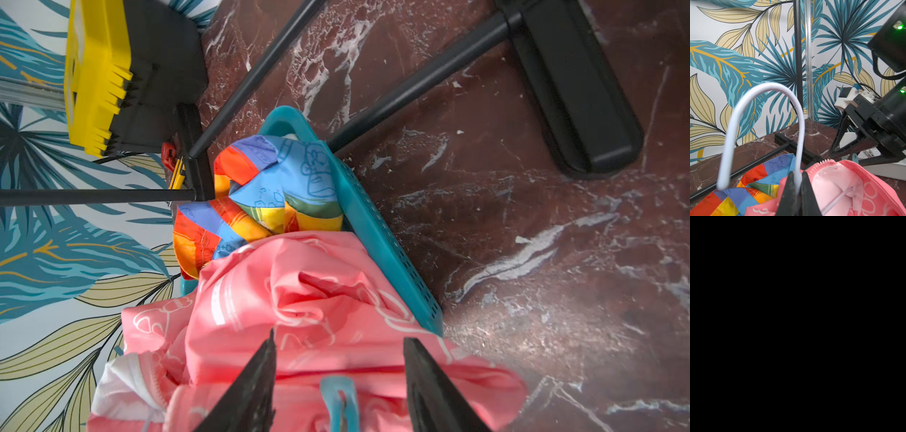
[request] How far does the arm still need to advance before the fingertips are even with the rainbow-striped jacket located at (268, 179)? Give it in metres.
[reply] 0.110 m from the fingertips.
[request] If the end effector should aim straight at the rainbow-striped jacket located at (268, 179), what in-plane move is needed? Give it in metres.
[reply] Needs 0.054 m left and 0.027 m up to point at the rainbow-striped jacket located at (268, 179).
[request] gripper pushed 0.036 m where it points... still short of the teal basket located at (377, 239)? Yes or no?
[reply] Yes
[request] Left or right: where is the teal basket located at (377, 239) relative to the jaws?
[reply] I'd say right.
